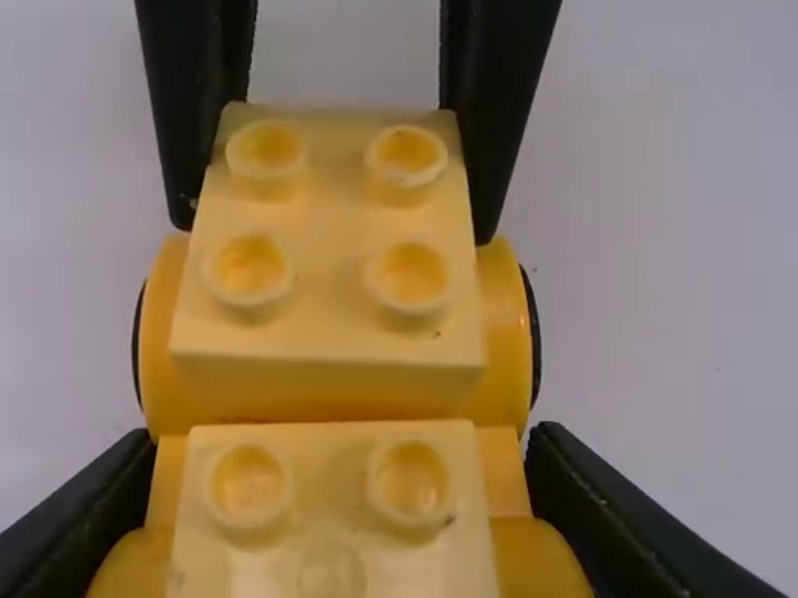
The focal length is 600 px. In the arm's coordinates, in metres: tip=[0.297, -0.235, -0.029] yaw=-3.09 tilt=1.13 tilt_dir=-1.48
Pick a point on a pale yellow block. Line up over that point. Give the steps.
Pale yellow block: at (330, 514)
Spot straight below the gripper: (348, 459)
Offset right in the picture ≈ 0.000 m
Offset up in the picture ≈ -0.016 m
Picture right, in the arm's axes = (cos(yaw), sin(yaw)) = (cos(-3.09), sin(-3.09)) = (-0.999, -0.052)
Picture up, in the arm's axes = (-sin(yaw), cos(yaw)) = (0.052, -0.999)
Move = offset right * picture right + offset up * picture up = 0.000 * (-0.999, -0.052) + (-0.016) * (0.052, -0.999) = (-0.001, 0.016) m
Goal = tip + move = (0.297, -0.235) + (-0.001, 0.016) = (0.296, -0.219) m
Distance to move = sqrt((-0.001)^2 + 0.016^2) = 0.016 m
Lined up already (within 0.02 m)? 0.016 < 0.02, so yes
